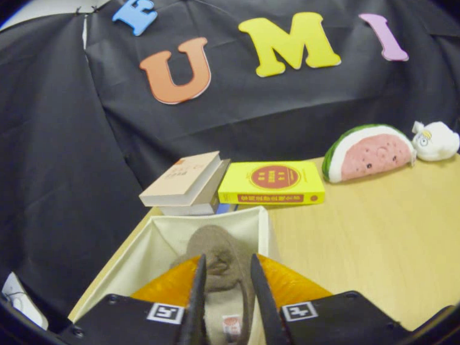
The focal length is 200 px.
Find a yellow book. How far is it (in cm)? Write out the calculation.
Pixel: (280, 182)
Edge pixels: (221, 183), (322, 182)
Span in pixels = √((322 - 221)² + (183 - 182)²) = 101 px
Actual span ≈ 27.8 cm
Depth = focal length × actual span / span in pixels = 200 × 27.8 / 101 = 55.0 cm
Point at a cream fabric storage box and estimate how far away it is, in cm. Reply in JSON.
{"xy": [158, 244], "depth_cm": 31.0}
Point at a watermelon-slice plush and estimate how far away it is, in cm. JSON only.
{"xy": [372, 150], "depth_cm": 44.7}
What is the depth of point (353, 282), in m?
0.224
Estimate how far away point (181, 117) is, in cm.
83.6
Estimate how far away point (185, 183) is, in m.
0.539
